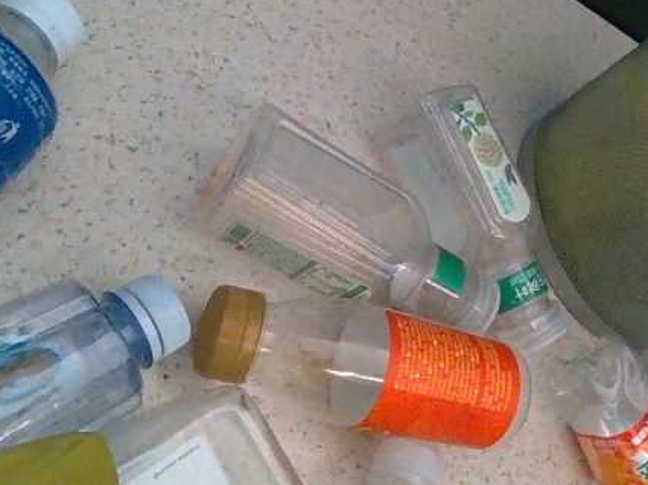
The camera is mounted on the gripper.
Question: Someone named the side of the gold cap @ <231, 324> that the red-orange label @ <451, 389> is on and got it wrong. Which side did they name, right or left?
Answer: left

Question: Quick one: tapping the red-orange label @ <451, 389> to move it nearer the gold cap @ <231, 324>. right or left side, as seen in the image?
Answer: right

Question: To keep clear of the blue-labelled bottle @ <46, 364>, which way should the gripper head, left or right, from the camera's view?
Answer: right

Question: Suppose someone pokes the blue-labelled bottle @ <46, 364> so it slides right in the picture; does it go away from the centre or toward the centre of the frame?
Answer: toward the centre

